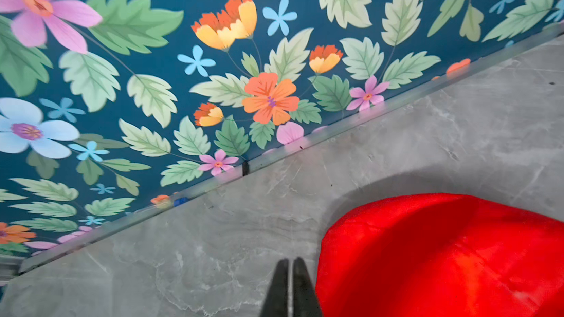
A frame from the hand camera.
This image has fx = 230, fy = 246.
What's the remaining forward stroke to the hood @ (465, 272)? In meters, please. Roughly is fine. 0.04 m
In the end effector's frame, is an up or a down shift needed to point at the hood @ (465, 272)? Down
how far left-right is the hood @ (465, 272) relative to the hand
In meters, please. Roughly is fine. Right 0.11 m
